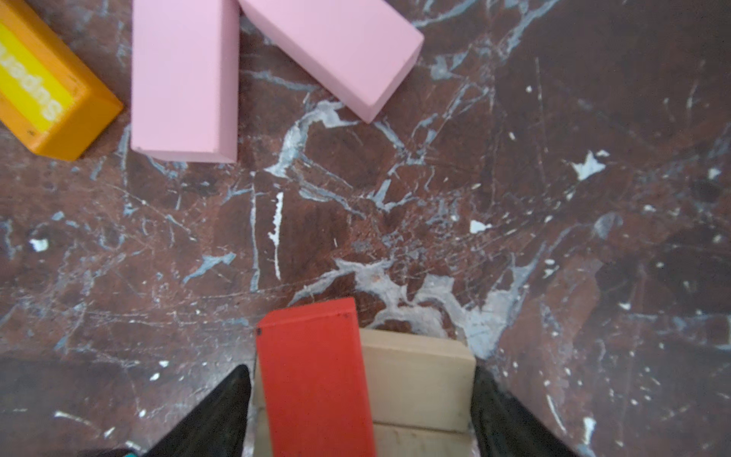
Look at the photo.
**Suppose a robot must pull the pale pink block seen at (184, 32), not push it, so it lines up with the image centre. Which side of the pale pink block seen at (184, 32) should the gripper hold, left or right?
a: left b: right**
b

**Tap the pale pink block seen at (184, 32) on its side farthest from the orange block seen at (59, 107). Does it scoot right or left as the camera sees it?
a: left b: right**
a

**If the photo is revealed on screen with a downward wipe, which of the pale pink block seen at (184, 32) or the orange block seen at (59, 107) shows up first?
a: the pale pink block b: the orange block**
a

